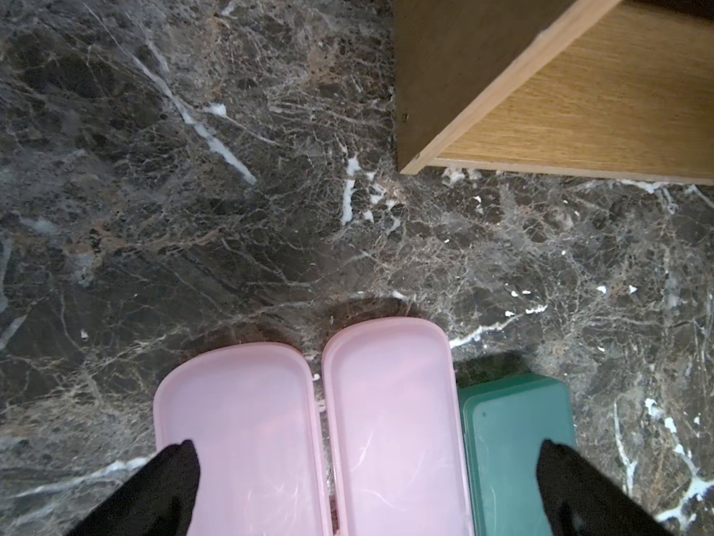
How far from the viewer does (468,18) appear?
0.417 feet

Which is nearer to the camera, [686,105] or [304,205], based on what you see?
[304,205]

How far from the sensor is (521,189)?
23.2cm

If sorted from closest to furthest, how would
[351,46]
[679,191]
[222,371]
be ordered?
[222,371], [351,46], [679,191]

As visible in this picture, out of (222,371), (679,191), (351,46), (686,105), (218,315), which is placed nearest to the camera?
(222,371)

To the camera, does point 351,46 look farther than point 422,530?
Yes

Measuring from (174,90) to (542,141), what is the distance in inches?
8.62

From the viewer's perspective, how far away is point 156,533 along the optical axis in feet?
0.246

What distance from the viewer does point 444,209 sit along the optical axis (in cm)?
21.9

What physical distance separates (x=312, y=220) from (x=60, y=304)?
128mm

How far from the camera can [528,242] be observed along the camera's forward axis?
9.07 inches

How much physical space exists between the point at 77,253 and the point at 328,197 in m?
0.128

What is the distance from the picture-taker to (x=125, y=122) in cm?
18.5

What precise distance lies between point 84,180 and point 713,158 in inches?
16.28

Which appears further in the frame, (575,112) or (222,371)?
(575,112)

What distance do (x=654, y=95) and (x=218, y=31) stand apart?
0.972ft

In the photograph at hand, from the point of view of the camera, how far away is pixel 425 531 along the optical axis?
0.601ft

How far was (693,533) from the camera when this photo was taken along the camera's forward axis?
0.242 metres

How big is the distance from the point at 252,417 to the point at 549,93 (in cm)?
25.2

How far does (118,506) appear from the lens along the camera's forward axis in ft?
0.228

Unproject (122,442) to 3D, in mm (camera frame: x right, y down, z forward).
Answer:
(-115, 81, 175)

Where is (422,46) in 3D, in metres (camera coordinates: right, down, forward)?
(0.034, -0.106, 0.172)

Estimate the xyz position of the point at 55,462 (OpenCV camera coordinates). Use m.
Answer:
(-0.142, 0.086, 0.169)
